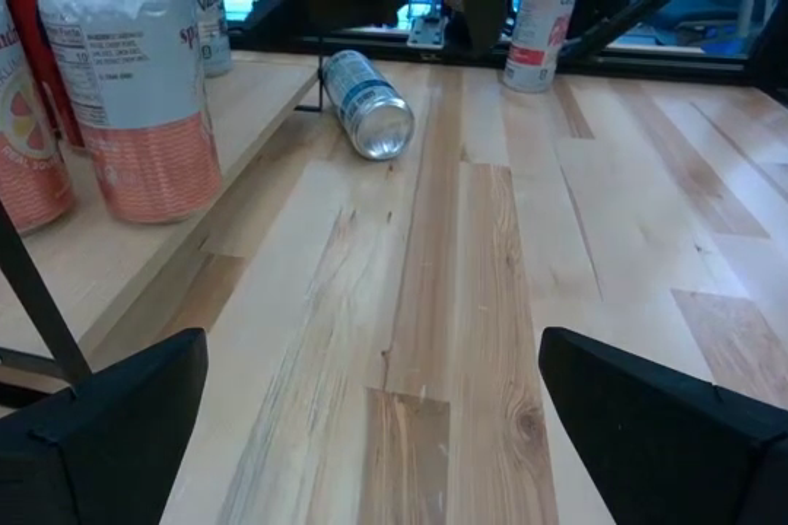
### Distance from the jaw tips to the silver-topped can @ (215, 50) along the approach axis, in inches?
Estimated 15.8 inches.

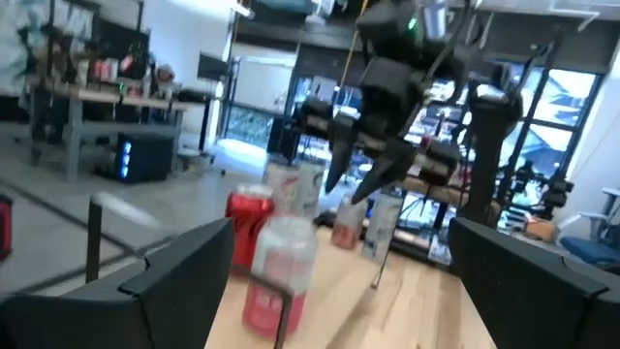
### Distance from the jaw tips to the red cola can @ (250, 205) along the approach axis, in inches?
Estimated 10.9 inches.

